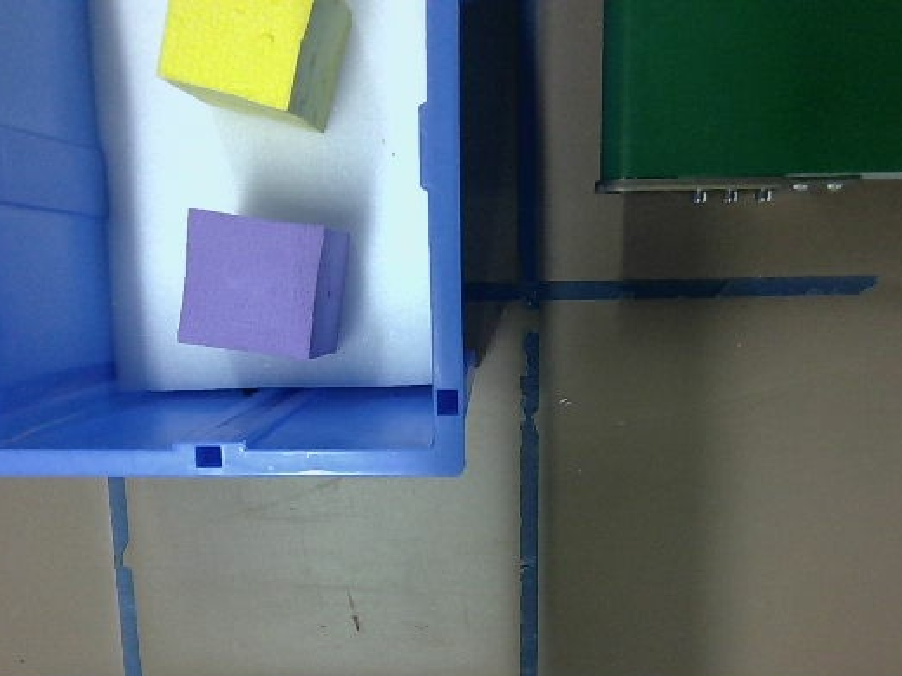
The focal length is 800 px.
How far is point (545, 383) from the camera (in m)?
0.44
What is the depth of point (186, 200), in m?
0.40
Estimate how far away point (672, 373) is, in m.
0.44
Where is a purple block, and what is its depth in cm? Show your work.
Position in the image: (266, 281)
Endpoints: (186, 275), (340, 296)
Apparent size = sqrt((340 - 186)**2 + (296 - 275)**2) = 155 px
Physical size ~ 7.1 cm
Distance = focal length * physical size / apparent size = 800 * 7.1 / 155 = 36.6 cm
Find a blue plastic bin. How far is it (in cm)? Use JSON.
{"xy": [18, 163], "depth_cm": 33.7}
